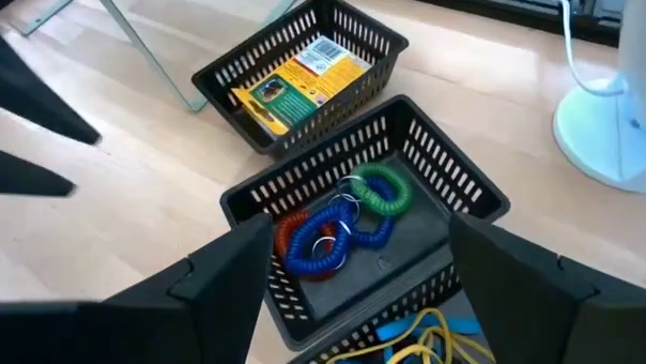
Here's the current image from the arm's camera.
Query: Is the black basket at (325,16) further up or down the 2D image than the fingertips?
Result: Up
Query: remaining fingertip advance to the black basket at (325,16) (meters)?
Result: 0.283 m
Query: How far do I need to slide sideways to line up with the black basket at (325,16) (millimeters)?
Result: Left by 18 mm
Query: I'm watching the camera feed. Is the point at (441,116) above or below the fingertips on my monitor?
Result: Above
